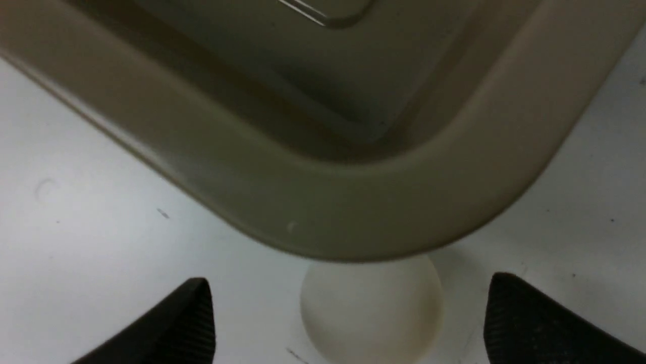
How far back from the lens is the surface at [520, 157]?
2.6 in.

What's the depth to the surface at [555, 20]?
2.7 in.

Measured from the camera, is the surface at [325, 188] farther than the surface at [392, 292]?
No.

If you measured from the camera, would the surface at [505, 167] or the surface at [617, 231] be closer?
The surface at [505, 167].

